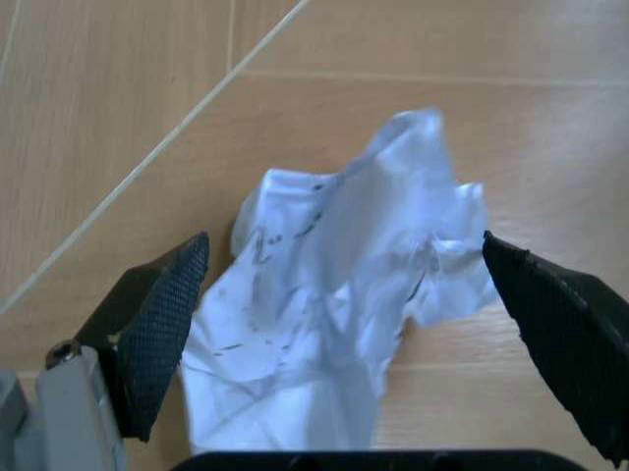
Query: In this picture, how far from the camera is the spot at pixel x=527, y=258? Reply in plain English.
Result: The spot at pixel x=527, y=258 sits about 9.7 centimeters away.
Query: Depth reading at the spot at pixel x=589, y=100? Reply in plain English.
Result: It's 22.0 centimeters away.
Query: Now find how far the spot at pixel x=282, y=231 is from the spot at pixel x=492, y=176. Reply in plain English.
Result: About 13.9 centimeters.
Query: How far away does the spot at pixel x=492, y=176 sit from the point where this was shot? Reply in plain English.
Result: About 20.2 centimeters from the camera.
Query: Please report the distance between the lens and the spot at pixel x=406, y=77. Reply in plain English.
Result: It's 21.4 centimeters away.
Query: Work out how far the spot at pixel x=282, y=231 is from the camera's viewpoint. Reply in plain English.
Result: Maybe 16.6 centimeters.
